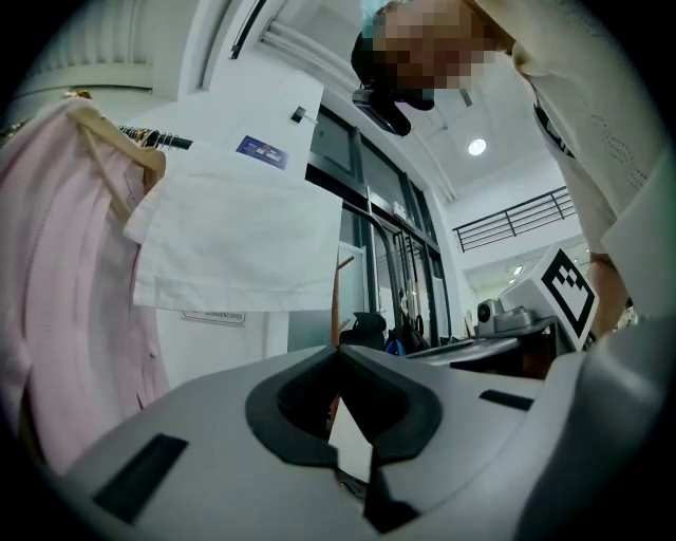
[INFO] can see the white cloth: yes
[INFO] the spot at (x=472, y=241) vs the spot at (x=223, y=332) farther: spot at (x=472, y=241)
